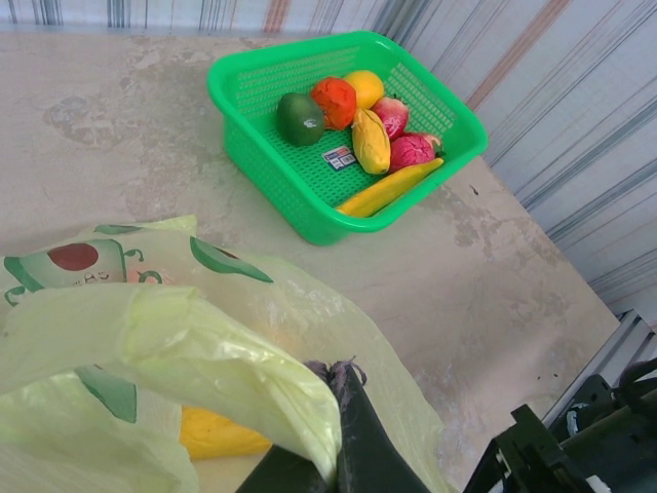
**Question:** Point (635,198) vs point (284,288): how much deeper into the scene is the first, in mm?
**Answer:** 338 millimeters

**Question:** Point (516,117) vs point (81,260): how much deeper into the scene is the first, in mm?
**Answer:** 508 millimeters

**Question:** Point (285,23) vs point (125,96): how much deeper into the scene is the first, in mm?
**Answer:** 244 millimeters

